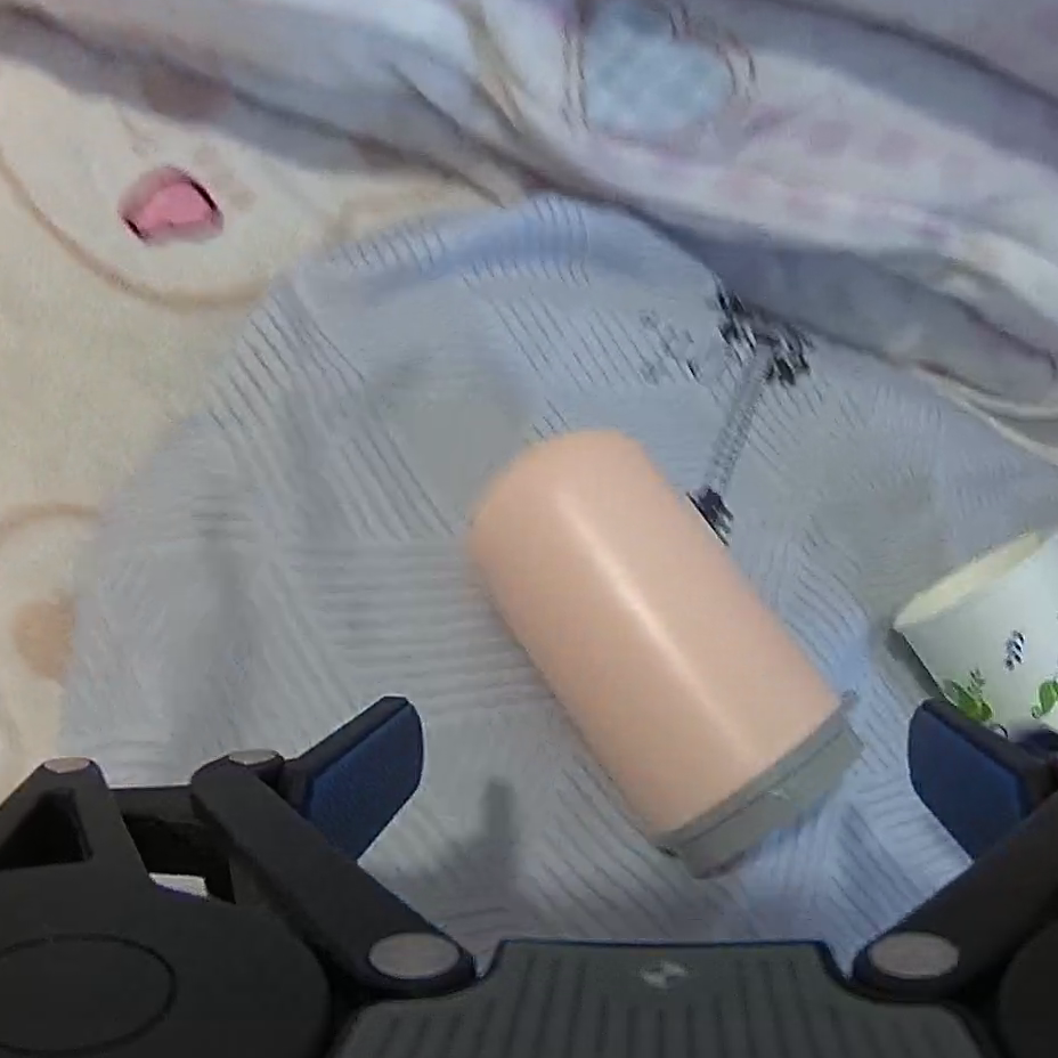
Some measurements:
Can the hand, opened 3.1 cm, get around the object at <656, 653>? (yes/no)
no
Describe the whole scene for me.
A black gripper with blue pads on its jaws is held over soft fabrics, seen from above. A peach-coloured cylinder with a grey end lies on a pale grey-blue cloth, with a white cup partly in view on the right. Cream fabric shows on the left, and a bunched, pale patterned fabric runs across the top.
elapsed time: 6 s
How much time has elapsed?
6 seconds have elapsed.
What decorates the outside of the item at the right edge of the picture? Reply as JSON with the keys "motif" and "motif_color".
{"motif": "leaves", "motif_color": "green"}
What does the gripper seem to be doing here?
It seems to be reaching with open jaws to pick up the peach cylinder lying on the cloth.
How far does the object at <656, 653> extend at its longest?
11.6 cm
